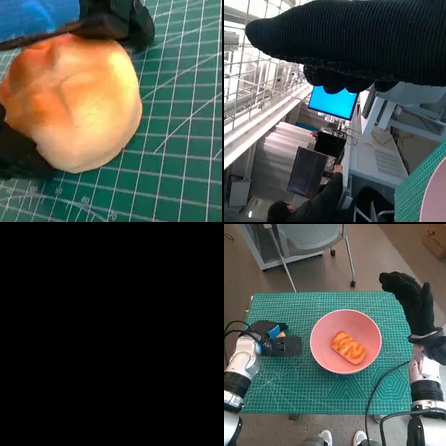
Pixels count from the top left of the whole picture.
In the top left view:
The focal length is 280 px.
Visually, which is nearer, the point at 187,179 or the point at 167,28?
the point at 187,179

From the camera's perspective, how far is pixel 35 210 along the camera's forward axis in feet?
0.447

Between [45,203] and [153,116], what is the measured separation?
0.068m

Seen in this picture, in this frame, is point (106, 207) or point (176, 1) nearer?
point (106, 207)

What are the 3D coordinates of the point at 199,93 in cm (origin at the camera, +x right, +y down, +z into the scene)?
(4.2, -0.8, 14.1)

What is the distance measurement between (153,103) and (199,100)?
0.070 feet

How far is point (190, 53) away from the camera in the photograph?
0.156 meters

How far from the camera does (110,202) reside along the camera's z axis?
126mm

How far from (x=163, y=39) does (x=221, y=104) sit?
56mm

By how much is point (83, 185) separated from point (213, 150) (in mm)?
60

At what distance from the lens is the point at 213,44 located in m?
0.154

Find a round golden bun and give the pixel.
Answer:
[73, 103]

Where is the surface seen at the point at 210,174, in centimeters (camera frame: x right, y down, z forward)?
(3.9, 2.5, 11.9)

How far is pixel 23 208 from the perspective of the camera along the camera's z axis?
0.139m

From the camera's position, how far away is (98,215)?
0.408ft

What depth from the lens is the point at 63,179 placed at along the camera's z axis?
14.0 centimetres

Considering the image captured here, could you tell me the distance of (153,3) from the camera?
0.625ft

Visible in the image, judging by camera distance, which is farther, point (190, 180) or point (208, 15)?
point (208, 15)
